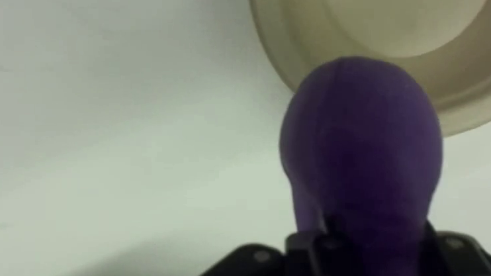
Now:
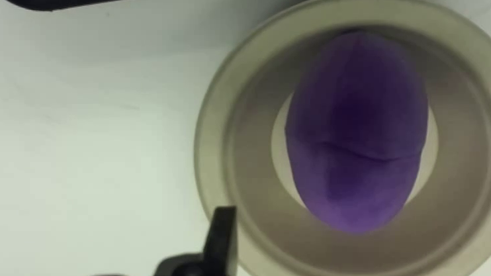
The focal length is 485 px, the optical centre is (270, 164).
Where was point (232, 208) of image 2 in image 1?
on the gripper
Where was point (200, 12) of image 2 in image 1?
out of view
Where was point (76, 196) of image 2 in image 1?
[158, 109]
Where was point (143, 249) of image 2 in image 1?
[241, 145]
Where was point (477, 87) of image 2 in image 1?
out of view
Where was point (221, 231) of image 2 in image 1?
on the gripper
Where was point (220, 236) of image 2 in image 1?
on the gripper
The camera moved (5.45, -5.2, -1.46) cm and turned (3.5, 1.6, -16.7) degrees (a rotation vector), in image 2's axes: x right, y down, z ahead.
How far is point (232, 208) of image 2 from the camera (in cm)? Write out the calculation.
Same point in image 1: it moves with the camera, so can't triangulate
Estimated depth: about 15.2 cm
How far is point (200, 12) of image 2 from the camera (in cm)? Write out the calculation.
Same point in image 1: out of view, so can't triangulate
Estimated depth: about 24.9 cm
